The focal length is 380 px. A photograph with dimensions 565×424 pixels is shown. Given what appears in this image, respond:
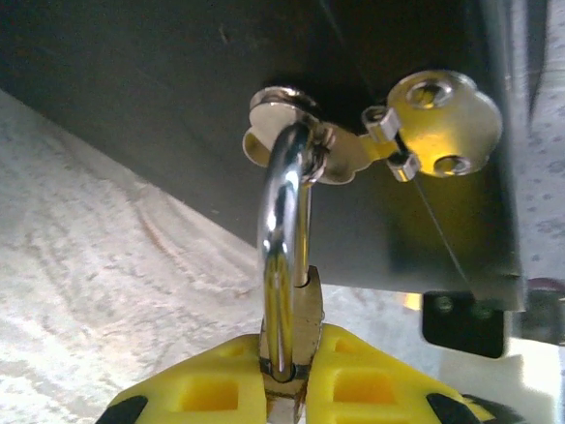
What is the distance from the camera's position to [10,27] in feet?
0.23

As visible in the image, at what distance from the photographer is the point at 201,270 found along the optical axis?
160 mm

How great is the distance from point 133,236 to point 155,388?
0.251 feet

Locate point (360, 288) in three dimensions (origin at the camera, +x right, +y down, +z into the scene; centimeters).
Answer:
(5.9, 5.8, 28.8)

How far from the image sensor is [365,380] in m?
0.07

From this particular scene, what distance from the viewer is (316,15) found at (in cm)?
5.1

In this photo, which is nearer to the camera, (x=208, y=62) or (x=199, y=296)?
(x=208, y=62)

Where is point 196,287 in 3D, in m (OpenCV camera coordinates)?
(-0.036, 0.031, 0.158)

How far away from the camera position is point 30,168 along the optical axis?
0.341 ft

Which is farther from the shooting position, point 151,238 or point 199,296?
point 199,296

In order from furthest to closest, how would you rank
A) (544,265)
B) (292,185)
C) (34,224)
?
(544,265) → (34,224) → (292,185)

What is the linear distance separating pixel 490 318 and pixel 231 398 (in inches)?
5.84

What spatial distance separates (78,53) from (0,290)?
0.233 ft

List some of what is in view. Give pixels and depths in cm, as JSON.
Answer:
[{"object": "padlock", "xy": [291, 379], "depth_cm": 7.9}, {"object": "silver shackle", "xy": [284, 212], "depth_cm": 6.0}]

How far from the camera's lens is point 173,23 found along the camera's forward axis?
59 mm

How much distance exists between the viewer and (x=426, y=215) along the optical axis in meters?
0.09

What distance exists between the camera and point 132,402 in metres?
0.06

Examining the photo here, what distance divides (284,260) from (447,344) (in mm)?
155
